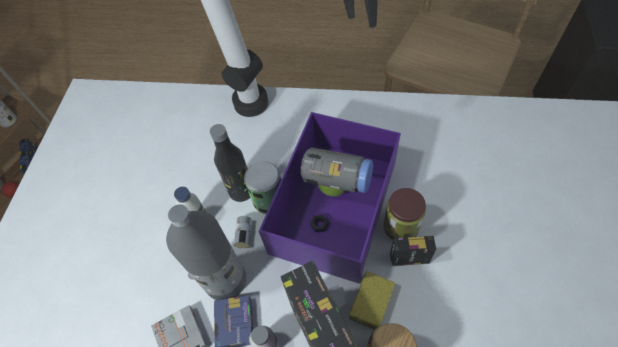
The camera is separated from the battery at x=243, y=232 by 0.944 meters.
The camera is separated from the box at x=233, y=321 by 0.855 meters.
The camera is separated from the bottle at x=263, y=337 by 0.775 meters.
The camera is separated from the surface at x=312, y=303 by 0.696 meters.
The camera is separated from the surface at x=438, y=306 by 0.872 meters.
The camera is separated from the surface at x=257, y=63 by 1.050 meters.
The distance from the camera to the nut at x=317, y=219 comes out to 0.969 meters.
